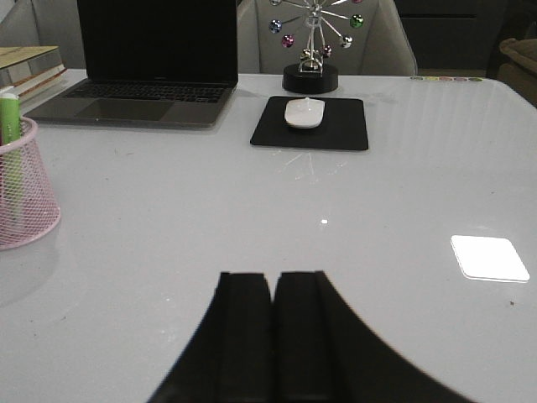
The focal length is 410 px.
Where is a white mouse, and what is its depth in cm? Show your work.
Location: (304, 111)
Edges: (284, 112), (322, 112)
Size in pixels = 322 - 284 = 38 px
True size ~ 5.6 cm
Distance from the camera = focal length * true size / size in pixels = 410 * 5.6 / 38 = 60.4 cm
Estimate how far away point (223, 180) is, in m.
0.494
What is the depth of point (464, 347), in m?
0.293
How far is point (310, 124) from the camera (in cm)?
59.6
